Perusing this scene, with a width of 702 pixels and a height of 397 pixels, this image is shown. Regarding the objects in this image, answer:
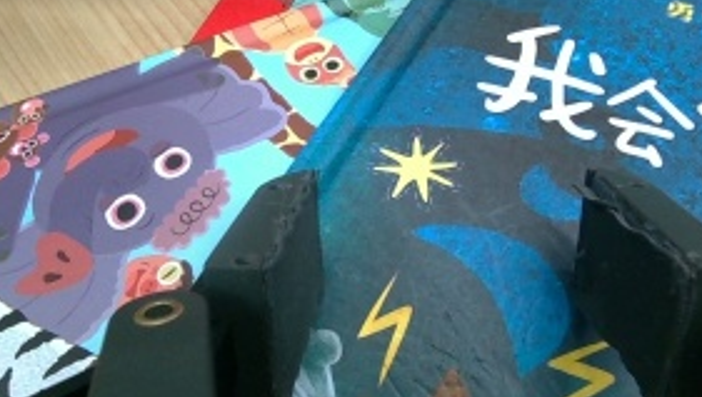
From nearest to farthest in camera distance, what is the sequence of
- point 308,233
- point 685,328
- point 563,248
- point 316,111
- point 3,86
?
point 685,328
point 308,233
point 563,248
point 316,111
point 3,86

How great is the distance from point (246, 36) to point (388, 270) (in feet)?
0.280

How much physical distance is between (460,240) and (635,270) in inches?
1.66

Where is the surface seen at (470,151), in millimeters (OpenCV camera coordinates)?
(27, -11, 121)

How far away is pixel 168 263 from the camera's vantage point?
12.4 centimetres

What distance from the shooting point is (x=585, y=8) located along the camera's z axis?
141mm

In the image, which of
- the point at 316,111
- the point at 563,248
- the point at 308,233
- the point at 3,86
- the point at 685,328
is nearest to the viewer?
the point at 685,328

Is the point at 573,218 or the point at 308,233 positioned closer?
the point at 308,233

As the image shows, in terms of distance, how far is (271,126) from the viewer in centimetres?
14.0

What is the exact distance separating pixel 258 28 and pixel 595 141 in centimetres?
9.8

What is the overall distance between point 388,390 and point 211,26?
0.415 ft

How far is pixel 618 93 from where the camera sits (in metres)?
0.126

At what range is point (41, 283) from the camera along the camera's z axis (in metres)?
0.124

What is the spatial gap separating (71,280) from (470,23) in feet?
0.373

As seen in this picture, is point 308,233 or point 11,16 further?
point 11,16

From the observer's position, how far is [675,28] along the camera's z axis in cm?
13.4

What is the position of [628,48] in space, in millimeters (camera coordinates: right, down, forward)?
(72, -39, 132)

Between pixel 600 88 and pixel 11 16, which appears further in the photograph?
pixel 11 16

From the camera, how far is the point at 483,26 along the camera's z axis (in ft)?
0.460

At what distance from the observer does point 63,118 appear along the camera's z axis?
0.147 metres

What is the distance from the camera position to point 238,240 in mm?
74

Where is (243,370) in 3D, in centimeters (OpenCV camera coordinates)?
(-1.3, 2.2, 7.1)

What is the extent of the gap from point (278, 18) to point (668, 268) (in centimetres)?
12.8
